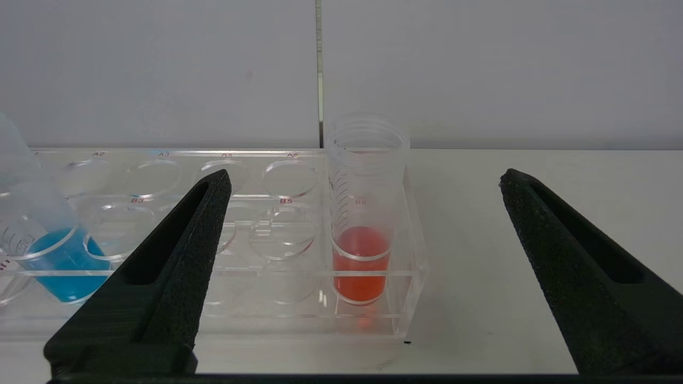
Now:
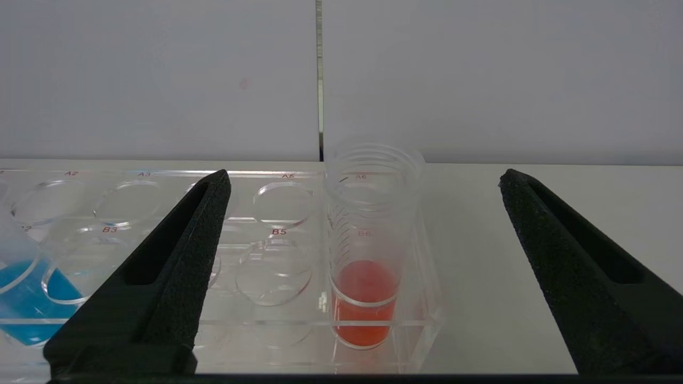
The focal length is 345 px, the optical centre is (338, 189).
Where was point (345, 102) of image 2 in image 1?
[346, 86]
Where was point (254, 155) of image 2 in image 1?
[263, 136]
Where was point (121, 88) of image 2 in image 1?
[142, 75]
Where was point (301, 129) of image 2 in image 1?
[305, 111]
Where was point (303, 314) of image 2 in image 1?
[307, 272]
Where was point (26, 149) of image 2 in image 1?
[56, 132]
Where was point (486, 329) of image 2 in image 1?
[470, 287]
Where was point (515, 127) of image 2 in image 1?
[505, 108]
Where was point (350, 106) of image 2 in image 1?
[350, 90]
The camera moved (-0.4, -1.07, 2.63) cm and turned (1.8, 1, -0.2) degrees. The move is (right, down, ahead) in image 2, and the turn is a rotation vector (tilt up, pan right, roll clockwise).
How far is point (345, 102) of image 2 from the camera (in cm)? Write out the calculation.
Same point in image 1: (346, 86)
Lens distortion: small
With the camera's turn undone = (346, 86) rotated by (-1.8, -1, 0.2) degrees = (340, 98)
Disparity in x = 340 - 345 = -5 px, too small to triangulate
Depth by eye ≈ 27.3 cm
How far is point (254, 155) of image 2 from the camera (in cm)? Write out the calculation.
Same point in image 1: (263, 136)
Lens distortion: small
With the camera's turn undone = (263, 136) rotated by (-1.8, -1, 0.2) degrees = (257, 147)
Disparity in y = 147 - 155 = -8 px, too small to triangulate
Depth by eye ≈ 30.6 cm
